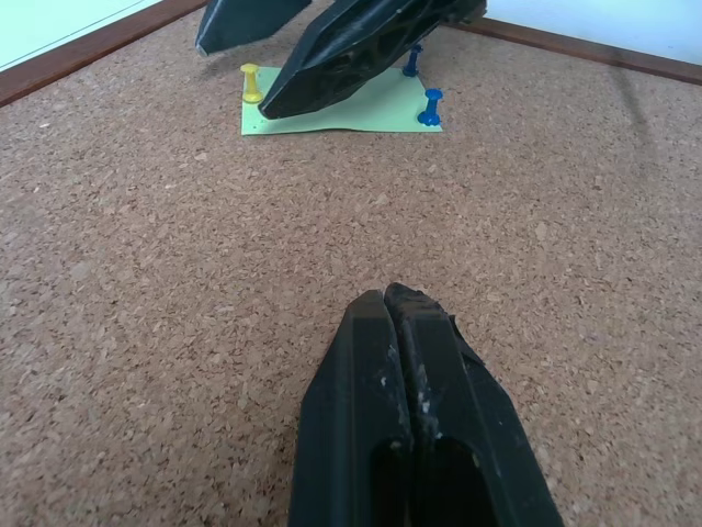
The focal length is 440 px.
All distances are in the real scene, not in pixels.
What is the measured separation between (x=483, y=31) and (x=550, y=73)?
4.7 centimetres

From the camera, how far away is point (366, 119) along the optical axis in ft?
0.531

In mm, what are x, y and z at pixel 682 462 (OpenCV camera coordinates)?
(69, 41, 89)

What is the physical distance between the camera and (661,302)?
116mm

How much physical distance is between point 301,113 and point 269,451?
109 millimetres

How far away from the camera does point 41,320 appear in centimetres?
9.8

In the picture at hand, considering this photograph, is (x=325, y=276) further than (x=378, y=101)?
No

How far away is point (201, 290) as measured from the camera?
10.7 cm

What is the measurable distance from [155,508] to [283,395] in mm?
30

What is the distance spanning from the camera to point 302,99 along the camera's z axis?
0.142 m

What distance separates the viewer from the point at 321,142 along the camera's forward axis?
15.1cm

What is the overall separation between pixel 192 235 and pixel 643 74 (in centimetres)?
22.4

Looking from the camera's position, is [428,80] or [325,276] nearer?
[325,276]

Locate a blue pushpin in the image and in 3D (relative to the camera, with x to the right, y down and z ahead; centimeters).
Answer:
(431,107), at (3.0, -5.9, 16.0)

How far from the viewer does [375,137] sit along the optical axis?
6.11 inches

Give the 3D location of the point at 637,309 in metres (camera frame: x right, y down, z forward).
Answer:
(0.076, 0.012, 0.114)

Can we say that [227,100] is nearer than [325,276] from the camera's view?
No

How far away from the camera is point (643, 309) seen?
0.374 ft
